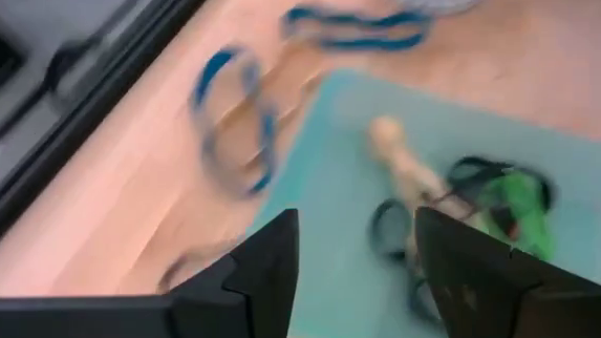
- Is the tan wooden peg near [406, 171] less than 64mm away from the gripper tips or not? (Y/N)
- N
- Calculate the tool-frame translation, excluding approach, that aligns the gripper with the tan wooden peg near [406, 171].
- right 52mm, then down 42mm
